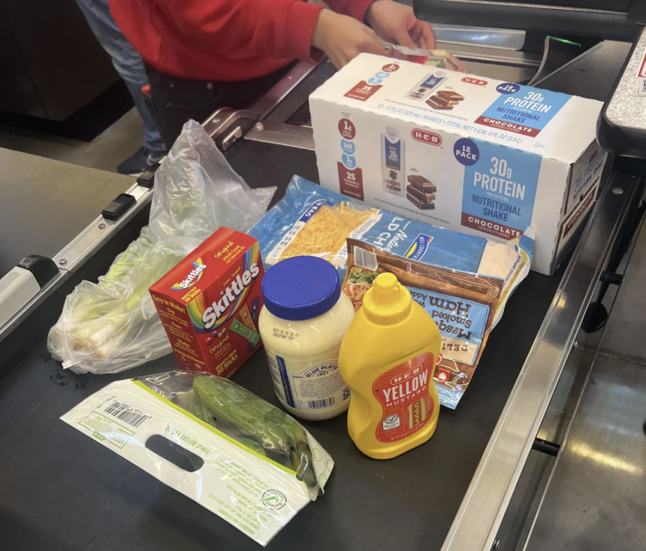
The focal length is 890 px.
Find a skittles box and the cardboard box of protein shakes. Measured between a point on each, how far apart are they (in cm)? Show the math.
Skittles box: pixel (213, 303), depth ≈ 94.6 cm
Cardboard box of protein shakes: pixel (459, 151), depth ≈ 102.9 cm
Difference in the image plane ≈ 32.2 cm
Depth difference = 102.9 − 94.6 = 8.3 cm
Total distance = √(difference in the image plane² + depth difference²) = √(32.2² + 8.3²) = 33.3 cm
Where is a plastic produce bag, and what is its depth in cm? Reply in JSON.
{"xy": [210, 446], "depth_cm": 85.8}
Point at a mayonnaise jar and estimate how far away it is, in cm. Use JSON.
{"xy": [305, 335], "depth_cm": 88.2}
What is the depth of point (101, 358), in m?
1.033
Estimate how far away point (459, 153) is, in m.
1.031
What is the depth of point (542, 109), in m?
1.033
